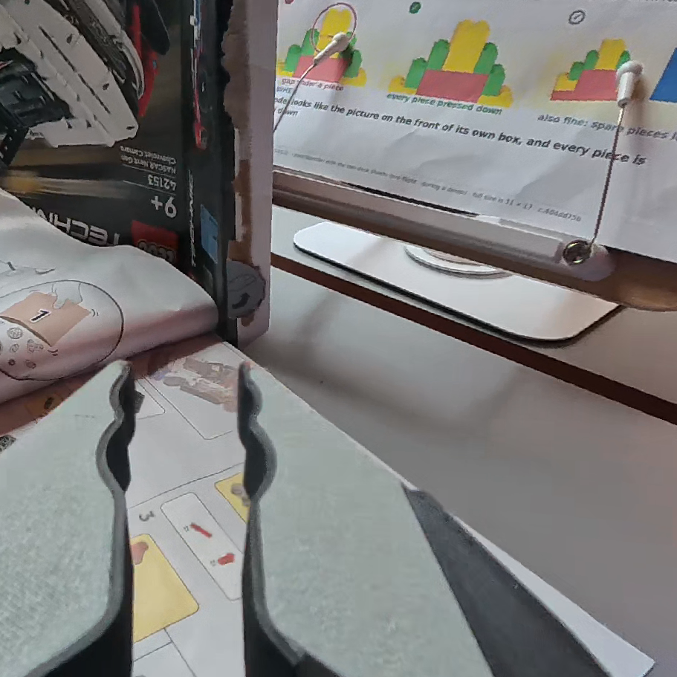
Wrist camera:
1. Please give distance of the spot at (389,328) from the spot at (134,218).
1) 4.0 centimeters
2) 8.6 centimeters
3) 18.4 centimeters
3) 18.4 centimeters
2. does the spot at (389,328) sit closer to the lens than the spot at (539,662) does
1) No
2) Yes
1) No
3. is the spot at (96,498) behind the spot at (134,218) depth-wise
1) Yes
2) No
2) No
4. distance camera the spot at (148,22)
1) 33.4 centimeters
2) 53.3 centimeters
1) 33.4 centimeters
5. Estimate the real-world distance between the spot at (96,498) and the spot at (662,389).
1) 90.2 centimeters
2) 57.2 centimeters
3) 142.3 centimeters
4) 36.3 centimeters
4) 36.3 centimeters
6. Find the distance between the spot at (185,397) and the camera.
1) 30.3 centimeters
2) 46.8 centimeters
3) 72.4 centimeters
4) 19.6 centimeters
1) 30.3 centimeters
